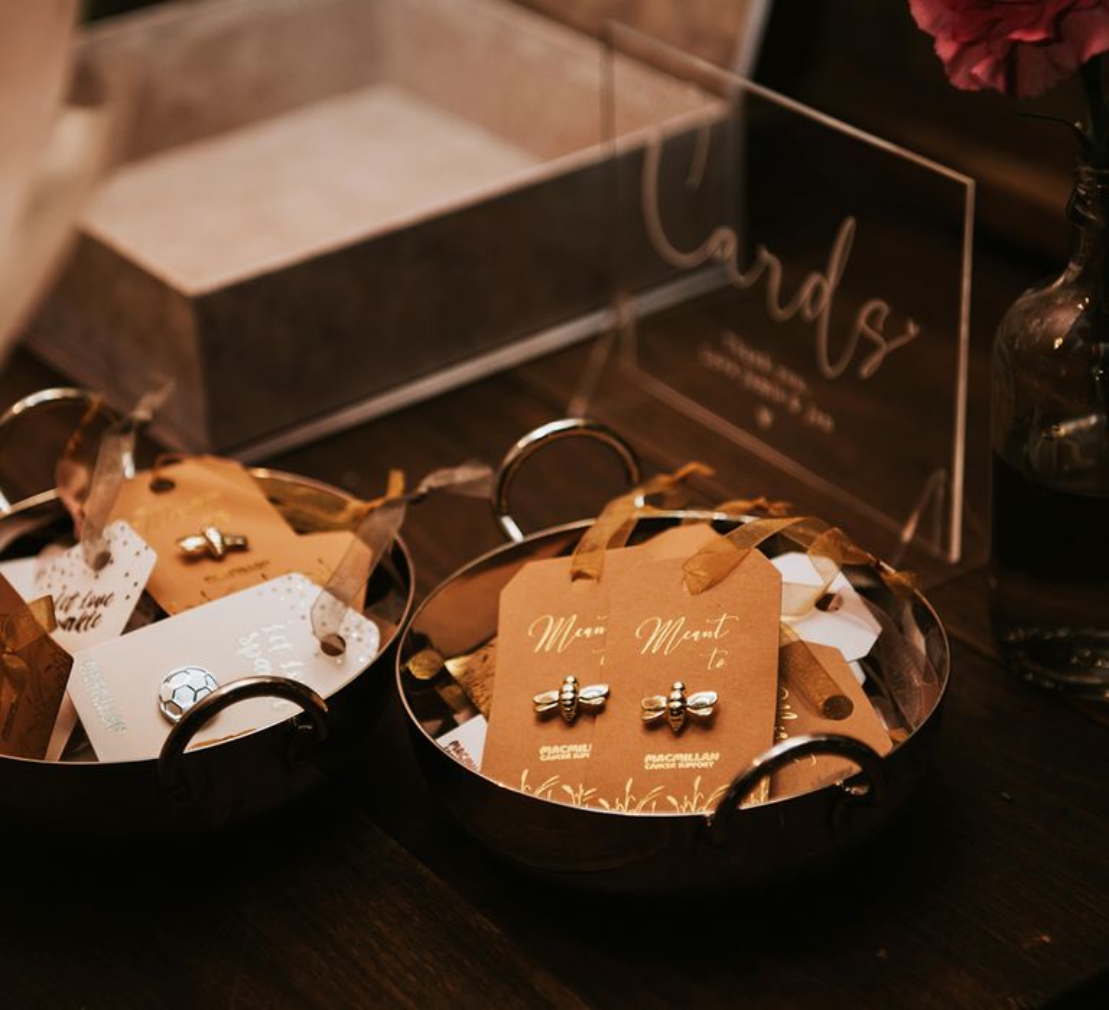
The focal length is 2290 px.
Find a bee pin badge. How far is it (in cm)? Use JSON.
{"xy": [569, 699], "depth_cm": 76.1}
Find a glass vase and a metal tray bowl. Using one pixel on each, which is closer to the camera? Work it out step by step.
Glass vase: pixel (1056, 463), depth ≈ 84.4 cm
Metal tray bowl: pixel (666, 836), depth ≈ 70.9 cm
Compare the depths: 70.9 < 84.4
Closer to the camera: metal tray bowl
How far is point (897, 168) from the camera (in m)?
0.949
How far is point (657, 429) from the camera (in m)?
1.113
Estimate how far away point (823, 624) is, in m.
0.801
